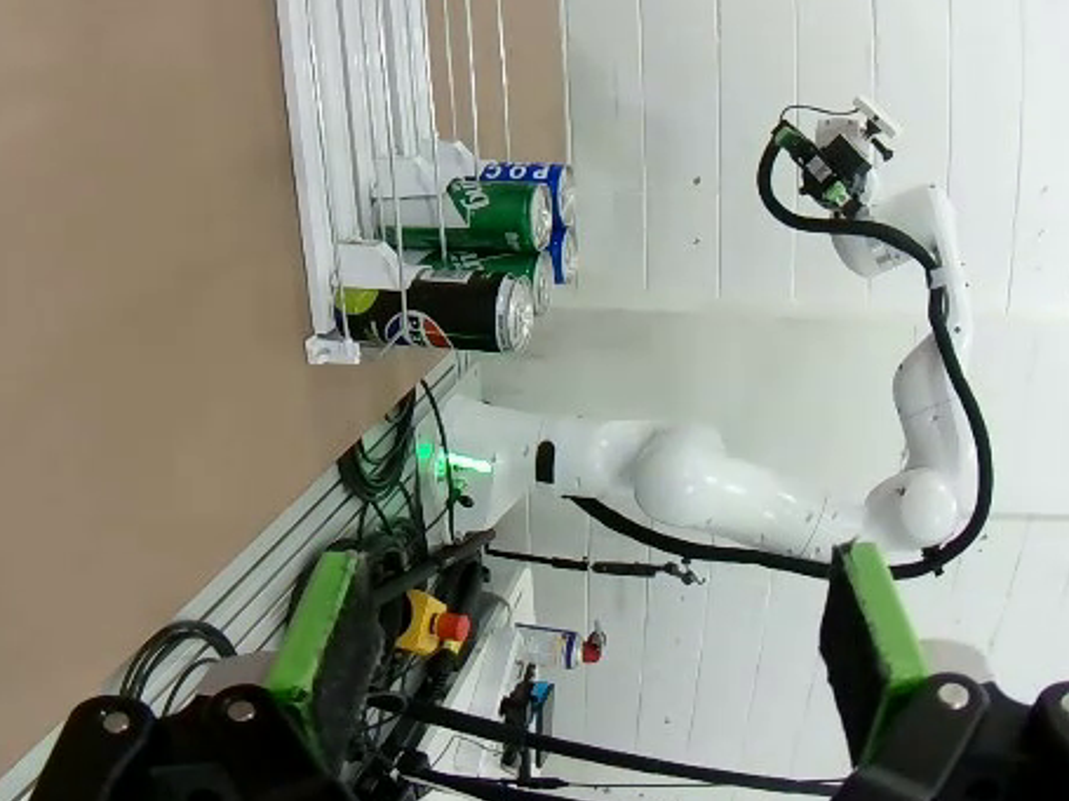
Is the width of the black can at (459,311) larger than 7 cm? (yes/no)
no

As seen in the frame, should the blue can at (548,172) be carried up or down to reach the black can at (459,311)?
down

With respect to the green-and-black can at (489,217), what is the relative position of the black can at (459,311) along the camera's left/right, up/down and forward/back axes?
2.2 cm left, 6.8 cm down and 5.8 cm back

